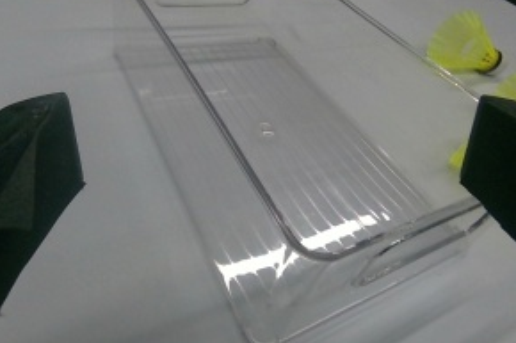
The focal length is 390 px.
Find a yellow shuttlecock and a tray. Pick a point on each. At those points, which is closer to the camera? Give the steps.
Yellow shuttlecock: pixel (463, 50), depth ~ 41.0 cm
Tray: pixel (308, 119), depth ~ 29.6 cm
Compare the depths: 29.6 < 41.0
Answer: tray
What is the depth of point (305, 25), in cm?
33.7
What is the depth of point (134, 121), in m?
0.255
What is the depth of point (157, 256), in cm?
18.6
